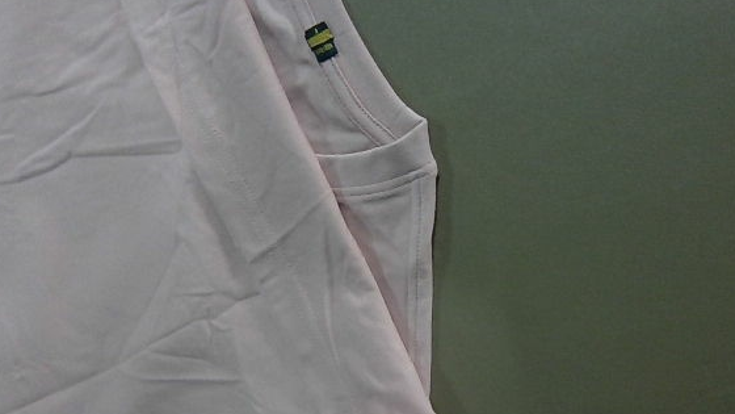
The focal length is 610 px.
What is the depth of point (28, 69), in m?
0.33
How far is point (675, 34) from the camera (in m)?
0.25
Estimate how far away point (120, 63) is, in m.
0.32
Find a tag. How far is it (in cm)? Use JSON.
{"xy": [318, 36], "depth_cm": 29.1}
